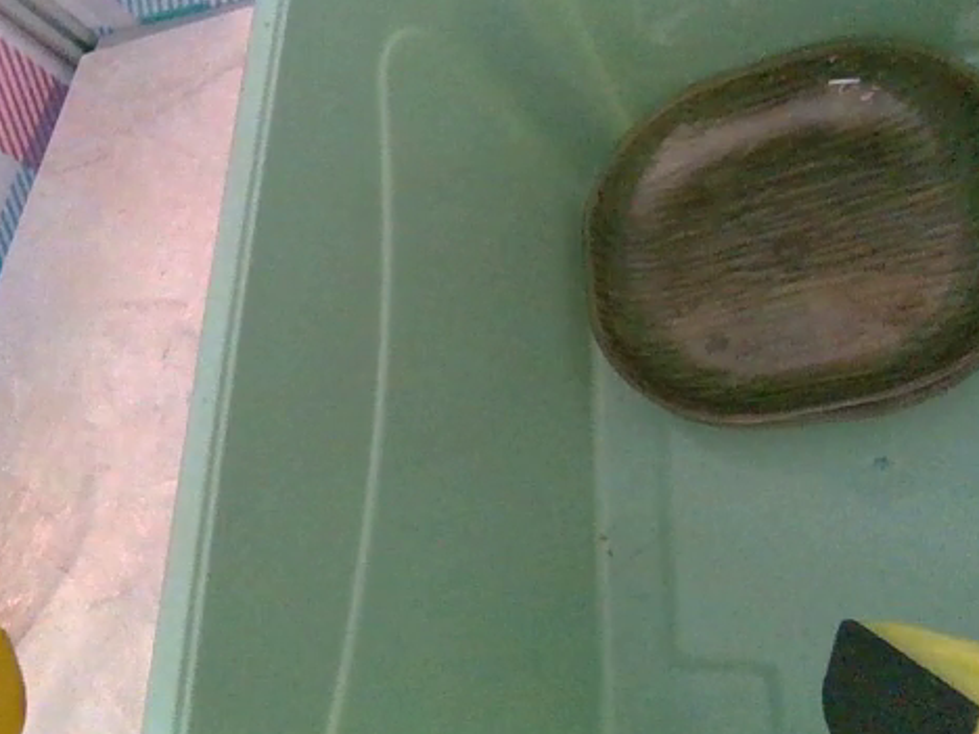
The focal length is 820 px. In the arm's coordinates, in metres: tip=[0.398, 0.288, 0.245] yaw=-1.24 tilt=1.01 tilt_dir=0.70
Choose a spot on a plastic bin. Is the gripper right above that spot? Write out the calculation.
Plastic bin: pixel (492, 607)
Going straight down, the gripper lands at: (762, 722)
Error right in the image: about -0.059 m
Error up in the image: about 0.032 m
Image right, in the arm's axes = (cos(yaw), sin(yaw)) = (cos(-1.24), sin(-1.24)) = (0.325, -0.946)
Image up, in the arm's axes = (-sin(yaw), cos(yaw)) = (0.946, 0.325)
Move = error right * image right + error up * image up = -0.059 * (0.325, -0.946) + 0.032 * (0.946, 0.325) = (0.011, 0.066) m
Goal = tip + move = (0.398, 0.288) + (0.011, 0.066) = (0.409, 0.354) m
Distance to move = sqrt(0.011^2 + 0.066^2) = 0.067 m
Lined up (within 0.02 m)? 0.067 >= 0.02, so no
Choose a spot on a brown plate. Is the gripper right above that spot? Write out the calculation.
Brown plate: pixel (818, 235)
Going straight down, the gripper lands at: (762, 722)
Error right in the image: about 0.053 m
Error up in the image: about 0.156 m
Image right, in the arm's axes = (cos(yaw), sin(yaw)) = (cos(-1.24), sin(-1.24)) = (0.325, -0.946)
Image up, in the arm's axes = (-sin(yaw), cos(yaw)) = (0.946, 0.325)
Move = error right * image right + error up * image up = 0.053 * (0.325, -0.946) + 0.156 * (0.946, 0.325) = (0.165, 0.001) m
Goal = tip + move = (0.398, 0.288) + (0.165, 0.001) = (0.563, 0.289) m
Distance to move = sqrt(0.165^2 + 0.001^2) = 0.165 m
Lined up (within 0.02 m)? 0.165 >= 0.02, so no
